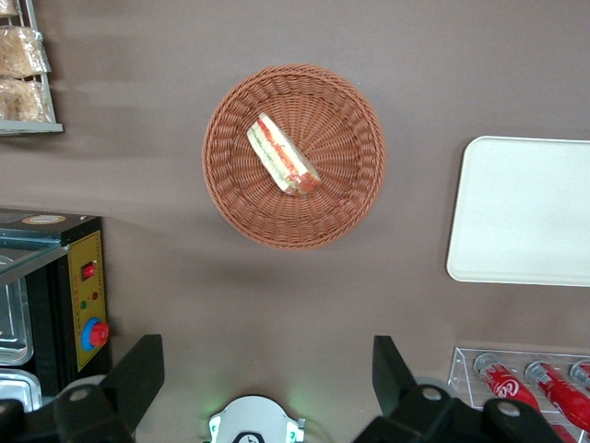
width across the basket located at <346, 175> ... 0.290 m
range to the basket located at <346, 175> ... 0.617 m
